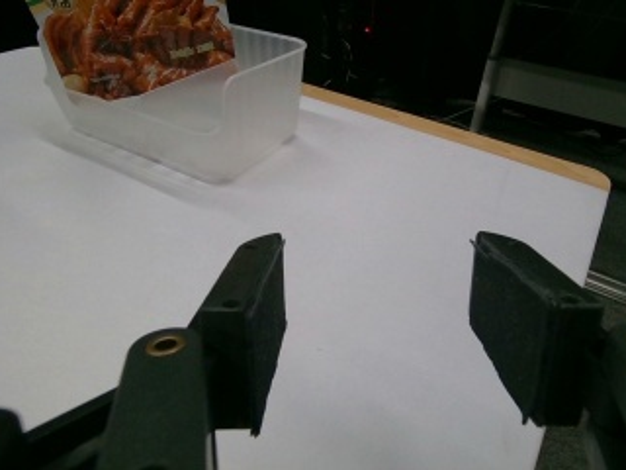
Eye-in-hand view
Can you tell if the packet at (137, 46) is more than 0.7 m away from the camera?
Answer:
nope
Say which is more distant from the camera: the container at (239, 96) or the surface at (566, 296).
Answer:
the container at (239, 96)
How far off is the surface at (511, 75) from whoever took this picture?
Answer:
1.544 m
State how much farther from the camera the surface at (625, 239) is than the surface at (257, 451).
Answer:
1.135 m
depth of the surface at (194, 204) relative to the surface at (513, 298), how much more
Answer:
0.281 m
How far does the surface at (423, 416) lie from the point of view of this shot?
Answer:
0.216 m
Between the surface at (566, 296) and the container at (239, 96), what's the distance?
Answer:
0.313 m
